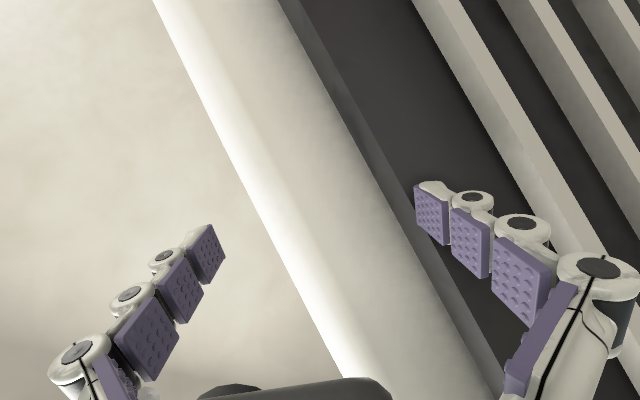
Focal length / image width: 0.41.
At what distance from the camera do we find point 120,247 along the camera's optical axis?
1306mm

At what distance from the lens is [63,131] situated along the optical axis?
4.394 ft

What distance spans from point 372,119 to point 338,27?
57mm

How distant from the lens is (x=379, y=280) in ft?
0.559

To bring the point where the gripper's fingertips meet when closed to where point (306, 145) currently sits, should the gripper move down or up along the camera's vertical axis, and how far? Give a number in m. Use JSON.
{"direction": "up", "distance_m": 0.045}

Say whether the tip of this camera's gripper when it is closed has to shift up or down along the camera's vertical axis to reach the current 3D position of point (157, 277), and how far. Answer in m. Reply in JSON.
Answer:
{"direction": "down", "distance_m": 0.020}

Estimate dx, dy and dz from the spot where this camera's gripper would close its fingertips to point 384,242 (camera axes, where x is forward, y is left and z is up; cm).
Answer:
(2.5, -4.0, -1.6)

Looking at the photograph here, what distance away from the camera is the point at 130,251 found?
1.310 m

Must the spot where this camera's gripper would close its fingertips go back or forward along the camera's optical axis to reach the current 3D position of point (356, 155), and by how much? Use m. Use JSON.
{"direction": "forward", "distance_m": 0.031}

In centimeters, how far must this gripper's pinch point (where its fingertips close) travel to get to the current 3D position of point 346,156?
5.2

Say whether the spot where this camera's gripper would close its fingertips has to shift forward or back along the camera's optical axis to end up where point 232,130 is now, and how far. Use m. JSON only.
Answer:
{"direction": "forward", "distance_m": 0.027}

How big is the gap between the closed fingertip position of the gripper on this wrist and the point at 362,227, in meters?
0.036

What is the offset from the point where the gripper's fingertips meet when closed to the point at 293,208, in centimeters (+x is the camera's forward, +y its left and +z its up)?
(2.0, 1.7, 0.6)

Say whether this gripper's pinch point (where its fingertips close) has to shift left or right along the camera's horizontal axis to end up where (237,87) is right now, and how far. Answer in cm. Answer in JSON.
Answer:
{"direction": "left", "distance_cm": 5.2}

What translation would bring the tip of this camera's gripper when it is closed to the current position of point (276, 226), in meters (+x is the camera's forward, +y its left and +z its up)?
(0.025, 0.028, -0.006)

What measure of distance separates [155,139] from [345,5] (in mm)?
1522

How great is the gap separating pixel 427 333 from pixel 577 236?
9.5 cm

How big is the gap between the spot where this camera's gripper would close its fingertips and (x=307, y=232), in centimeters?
2.2

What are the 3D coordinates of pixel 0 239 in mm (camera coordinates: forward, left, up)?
(1229, 1418, -175)

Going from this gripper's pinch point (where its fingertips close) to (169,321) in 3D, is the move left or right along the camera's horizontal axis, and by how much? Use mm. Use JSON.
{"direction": "left", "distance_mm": 58}
